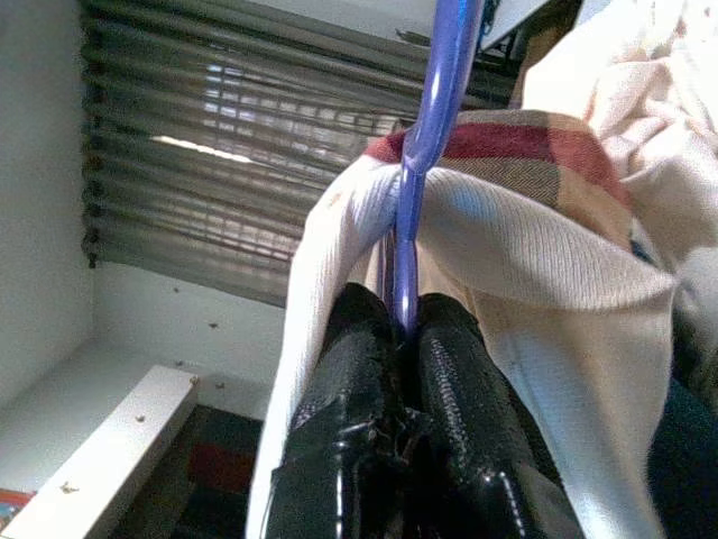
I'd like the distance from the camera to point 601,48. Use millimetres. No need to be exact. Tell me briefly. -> Approximately 192 mm.
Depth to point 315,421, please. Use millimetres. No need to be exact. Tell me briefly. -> About 62 mm from the camera.
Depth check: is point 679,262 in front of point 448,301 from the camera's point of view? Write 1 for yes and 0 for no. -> 0
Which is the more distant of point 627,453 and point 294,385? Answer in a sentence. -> My answer is point 627,453.
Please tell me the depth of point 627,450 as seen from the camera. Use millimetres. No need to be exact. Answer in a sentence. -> The camera is 105 mm from point 627,450.
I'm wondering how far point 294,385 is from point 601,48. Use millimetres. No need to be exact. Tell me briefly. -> Somewhere around 198 mm.
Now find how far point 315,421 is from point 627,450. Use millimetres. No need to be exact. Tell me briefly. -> Straight line: 83 mm.
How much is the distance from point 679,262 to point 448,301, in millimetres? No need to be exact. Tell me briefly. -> Somewhere around 116 mm.
